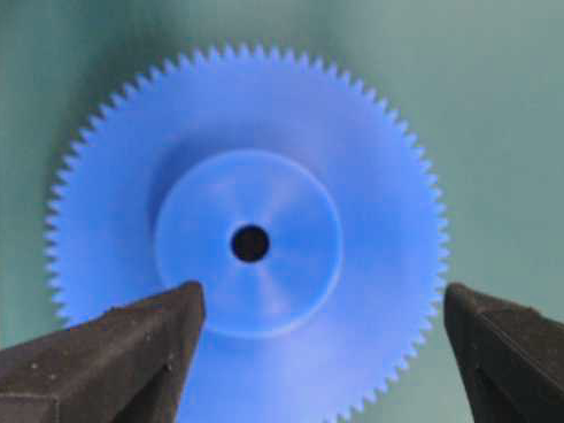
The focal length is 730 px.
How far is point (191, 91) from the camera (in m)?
0.228
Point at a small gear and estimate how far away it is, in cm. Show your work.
Location: (244, 240)
Opposite edges: (113, 104), (396, 376)
Apparent size = √((396 − 113)² + (376 − 104)²) = 393 px
Actual size ≈ 12.0 cm
Distance = focal length × actual size / apparent size = 730 × 12.0 / 393 = 22.3 cm
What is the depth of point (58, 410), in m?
0.096
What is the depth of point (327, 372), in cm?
22.9
